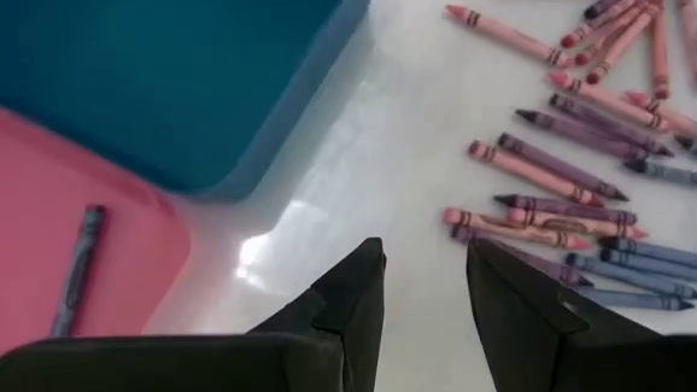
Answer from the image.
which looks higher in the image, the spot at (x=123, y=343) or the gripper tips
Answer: The gripper tips
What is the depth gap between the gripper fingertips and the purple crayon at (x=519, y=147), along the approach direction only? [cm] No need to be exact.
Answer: ~15 centimetres
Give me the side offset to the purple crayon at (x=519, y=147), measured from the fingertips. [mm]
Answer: Right by 73 millimetres
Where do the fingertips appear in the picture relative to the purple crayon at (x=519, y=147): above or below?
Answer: Below
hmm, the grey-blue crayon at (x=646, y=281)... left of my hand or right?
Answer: Right
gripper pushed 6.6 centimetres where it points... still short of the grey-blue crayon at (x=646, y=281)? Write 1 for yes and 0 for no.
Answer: 1
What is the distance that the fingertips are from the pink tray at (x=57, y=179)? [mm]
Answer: ~202 millimetres
